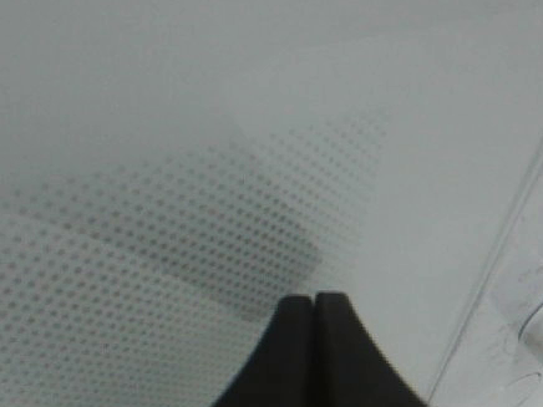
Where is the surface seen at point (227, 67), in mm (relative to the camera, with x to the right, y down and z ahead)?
(-7, -22, 101)

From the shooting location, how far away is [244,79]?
0.10 meters

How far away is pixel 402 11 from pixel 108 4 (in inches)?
2.14

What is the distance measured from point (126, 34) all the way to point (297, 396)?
0.184ft

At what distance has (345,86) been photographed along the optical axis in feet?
0.38

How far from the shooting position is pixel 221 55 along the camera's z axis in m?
0.10

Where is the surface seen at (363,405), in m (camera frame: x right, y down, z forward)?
(0.012, 0.026, 0.079)

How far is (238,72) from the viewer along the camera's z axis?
10.3 centimetres

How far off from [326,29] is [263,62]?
13 millimetres

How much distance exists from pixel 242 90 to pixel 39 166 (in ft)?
0.11

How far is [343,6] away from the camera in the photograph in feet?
0.34

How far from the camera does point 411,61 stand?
12.2 centimetres

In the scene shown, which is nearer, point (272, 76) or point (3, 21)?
point (3, 21)

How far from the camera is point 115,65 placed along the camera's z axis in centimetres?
9.2

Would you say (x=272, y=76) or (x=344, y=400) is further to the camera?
(x=272, y=76)

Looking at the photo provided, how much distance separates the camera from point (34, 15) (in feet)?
0.27

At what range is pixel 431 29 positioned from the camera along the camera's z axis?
11.9cm

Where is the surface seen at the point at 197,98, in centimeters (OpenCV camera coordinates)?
(-1.2, -1.7, 10.1)

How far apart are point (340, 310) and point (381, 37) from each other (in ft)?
0.17
